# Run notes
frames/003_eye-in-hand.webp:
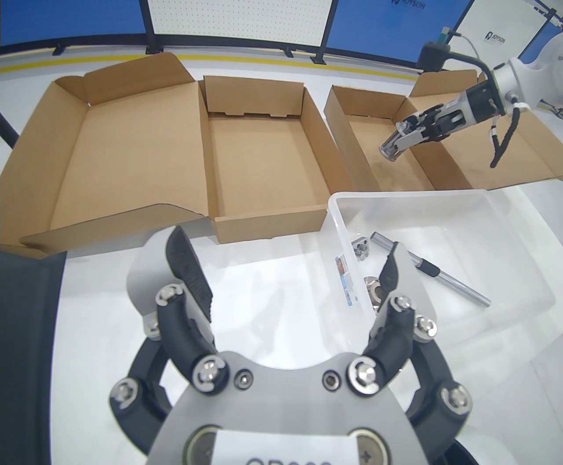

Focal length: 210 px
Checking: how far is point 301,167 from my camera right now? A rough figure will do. 40 centimetres.
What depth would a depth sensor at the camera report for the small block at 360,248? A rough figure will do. 33 centimetres.
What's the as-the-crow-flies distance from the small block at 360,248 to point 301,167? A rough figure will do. 19 centimetres.
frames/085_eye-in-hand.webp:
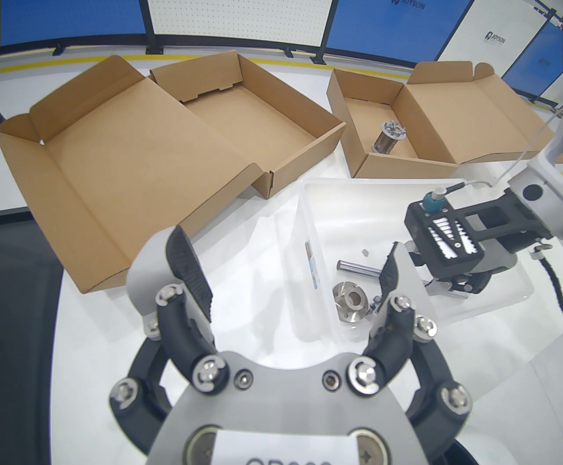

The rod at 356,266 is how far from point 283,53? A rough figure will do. 203 centimetres.
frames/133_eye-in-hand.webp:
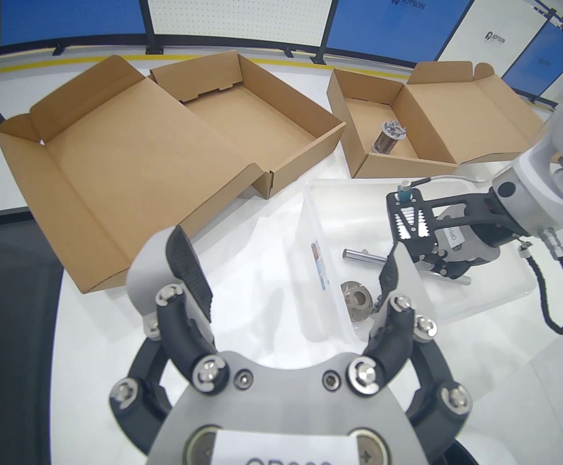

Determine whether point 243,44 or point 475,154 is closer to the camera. Point 475,154.
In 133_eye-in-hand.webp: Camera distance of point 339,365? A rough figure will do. 6 centimetres.
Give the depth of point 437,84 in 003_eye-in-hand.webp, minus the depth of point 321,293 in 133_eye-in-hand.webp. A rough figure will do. 22 centimetres.
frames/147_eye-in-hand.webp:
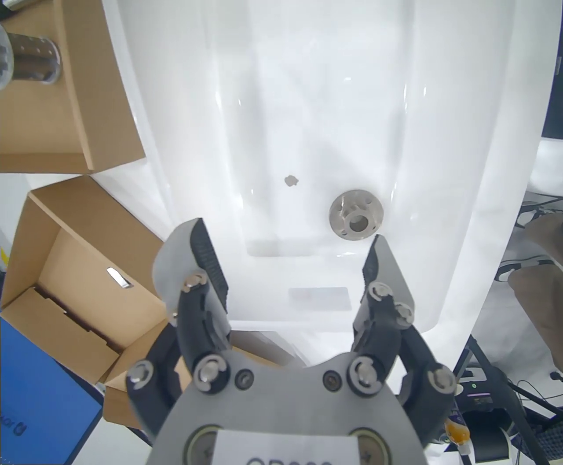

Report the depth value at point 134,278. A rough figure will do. 21 centimetres.
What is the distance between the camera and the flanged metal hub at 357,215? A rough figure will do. 21 centimetres.
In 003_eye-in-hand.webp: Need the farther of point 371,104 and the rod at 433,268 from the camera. Point 371,104.
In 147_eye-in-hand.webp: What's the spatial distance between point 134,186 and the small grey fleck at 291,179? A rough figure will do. 18 centimetres.
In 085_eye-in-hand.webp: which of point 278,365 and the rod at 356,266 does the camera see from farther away The rod at 356,266.
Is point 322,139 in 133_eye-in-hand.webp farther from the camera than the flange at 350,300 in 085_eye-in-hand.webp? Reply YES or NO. YES.
